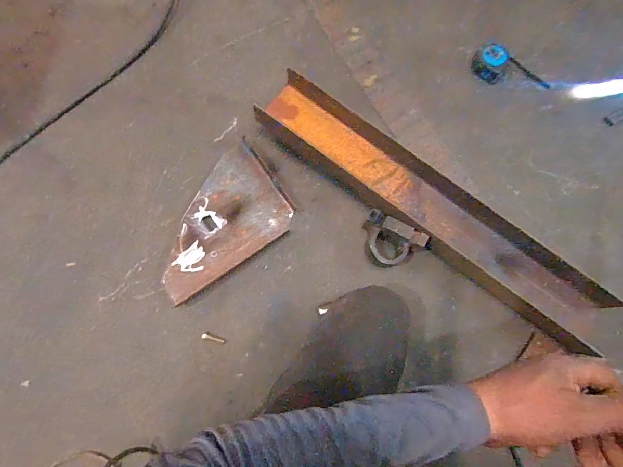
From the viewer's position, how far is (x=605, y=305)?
682 mm

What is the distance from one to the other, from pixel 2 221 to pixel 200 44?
0.63 metres

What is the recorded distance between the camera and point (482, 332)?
73.1 cm

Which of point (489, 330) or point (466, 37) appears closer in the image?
point (489, 330)

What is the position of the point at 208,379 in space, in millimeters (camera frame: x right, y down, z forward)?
(-212, 300, 689)

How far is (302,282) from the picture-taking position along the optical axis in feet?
2.39

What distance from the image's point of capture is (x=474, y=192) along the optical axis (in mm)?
782

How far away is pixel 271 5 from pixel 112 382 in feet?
3.21

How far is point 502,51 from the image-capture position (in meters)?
0.82

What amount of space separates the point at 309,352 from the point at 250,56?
730 millimetres

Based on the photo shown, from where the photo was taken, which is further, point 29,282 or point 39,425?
point 29,282

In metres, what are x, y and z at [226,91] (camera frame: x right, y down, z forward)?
(-0.209, -0.349, 0.829)

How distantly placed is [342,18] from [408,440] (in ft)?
3.16

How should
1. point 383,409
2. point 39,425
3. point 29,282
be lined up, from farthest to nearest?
point 29,282
point 39,425
point 383,409

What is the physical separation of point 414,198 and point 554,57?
1.662ft

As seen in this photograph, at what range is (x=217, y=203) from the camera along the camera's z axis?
2.460 ft

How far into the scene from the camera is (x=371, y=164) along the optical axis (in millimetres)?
750

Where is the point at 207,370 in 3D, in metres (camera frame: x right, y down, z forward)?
(-0.214, 0.281, 0.692)

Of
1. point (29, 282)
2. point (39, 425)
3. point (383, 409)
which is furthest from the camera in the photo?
point (29, 282)

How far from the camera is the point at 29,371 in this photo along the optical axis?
699 mm

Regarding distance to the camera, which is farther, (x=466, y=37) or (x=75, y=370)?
(x=466, y=37)

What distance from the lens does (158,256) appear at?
0.73 meters

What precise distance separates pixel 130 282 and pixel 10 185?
37.1 cm
